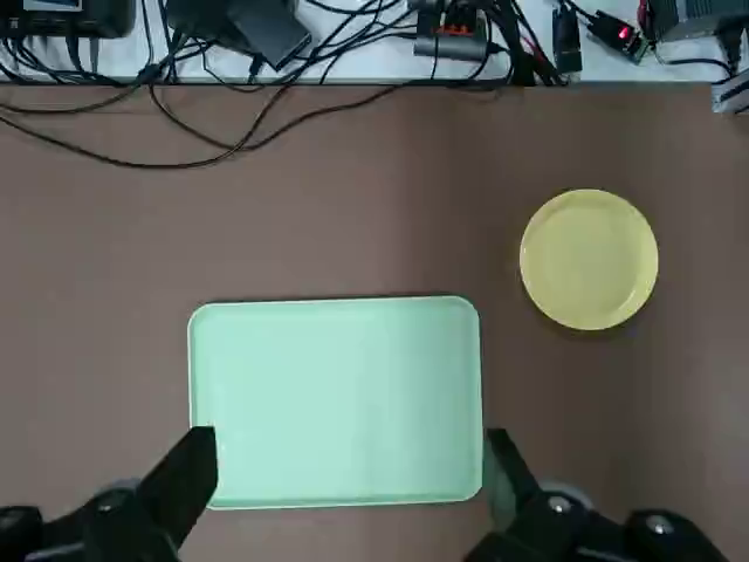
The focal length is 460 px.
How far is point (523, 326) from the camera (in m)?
0.61
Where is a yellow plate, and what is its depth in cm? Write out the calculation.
Position in the image: (589, 248)
Edges: (589, 190), (589, 329)
Size in pixels = 329 - 190 = 139 px
True size: about 18.5 cm
Distance = focal length * true size / size in pixels = 460 * 18.5 / 139 = 61.2 cm
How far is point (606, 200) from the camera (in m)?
0.60
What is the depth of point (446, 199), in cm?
61.2
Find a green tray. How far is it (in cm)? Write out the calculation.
Position in the image: (339, 403)
Edges: (190, 407), (480, 398)
Size in pixels = sqrt((480 - 190)^2 + (407 - 398)^2) = 290 px
True size: about 38.3 cm
Distance = focal length * true size / size in pixels = 460 * 38.3 / 290 = 60.8 cm
